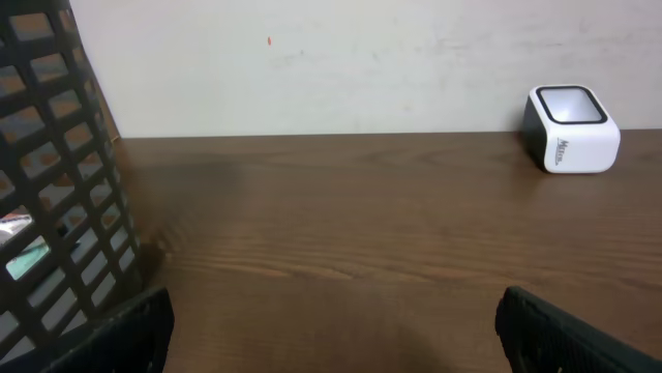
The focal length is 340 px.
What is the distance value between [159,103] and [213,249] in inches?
15.70

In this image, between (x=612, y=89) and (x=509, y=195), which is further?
(x=612, y=89)

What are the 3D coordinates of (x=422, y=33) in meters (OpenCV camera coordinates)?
(0.135, -0.233, 0.508)

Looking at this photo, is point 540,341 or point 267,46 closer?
point 540,341

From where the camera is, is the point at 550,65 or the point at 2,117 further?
the point at 550,65

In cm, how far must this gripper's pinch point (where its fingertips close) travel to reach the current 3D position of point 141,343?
4.9

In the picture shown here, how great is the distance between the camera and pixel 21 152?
0.19 metres

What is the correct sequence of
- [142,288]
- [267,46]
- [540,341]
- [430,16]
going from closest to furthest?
[540,341], [142,288], [430,16], [267,46]

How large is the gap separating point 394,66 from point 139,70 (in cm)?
45.7

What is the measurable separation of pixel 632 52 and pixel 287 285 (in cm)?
58.8

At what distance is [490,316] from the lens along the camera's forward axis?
27.4 centimetres

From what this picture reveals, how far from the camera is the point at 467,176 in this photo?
1.500 ft

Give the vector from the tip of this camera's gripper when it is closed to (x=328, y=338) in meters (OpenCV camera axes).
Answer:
(-0.003, 0.087, 0.173)

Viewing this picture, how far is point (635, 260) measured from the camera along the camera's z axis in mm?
312

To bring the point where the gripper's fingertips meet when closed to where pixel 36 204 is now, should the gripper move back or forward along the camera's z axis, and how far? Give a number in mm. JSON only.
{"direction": "forward", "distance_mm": 99}

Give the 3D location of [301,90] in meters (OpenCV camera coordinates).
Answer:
(-0.055, -0.166, 0.579)

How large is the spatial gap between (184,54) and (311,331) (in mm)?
520

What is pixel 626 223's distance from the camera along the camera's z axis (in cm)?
35.4

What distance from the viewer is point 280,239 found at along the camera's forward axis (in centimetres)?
37.7

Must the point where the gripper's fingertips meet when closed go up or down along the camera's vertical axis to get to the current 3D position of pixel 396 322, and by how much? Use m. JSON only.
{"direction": "down", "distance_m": 0.078}

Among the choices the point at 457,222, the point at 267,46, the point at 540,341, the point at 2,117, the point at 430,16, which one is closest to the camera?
the point at 540,341

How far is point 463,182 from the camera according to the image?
0.45 metres

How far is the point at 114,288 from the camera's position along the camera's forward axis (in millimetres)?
276

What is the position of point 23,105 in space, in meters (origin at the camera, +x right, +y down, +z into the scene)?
(-0.176, -0.047, 0.189)

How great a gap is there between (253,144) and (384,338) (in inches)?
17.08

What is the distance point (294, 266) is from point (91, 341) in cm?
27.6

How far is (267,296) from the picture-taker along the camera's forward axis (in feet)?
1.01
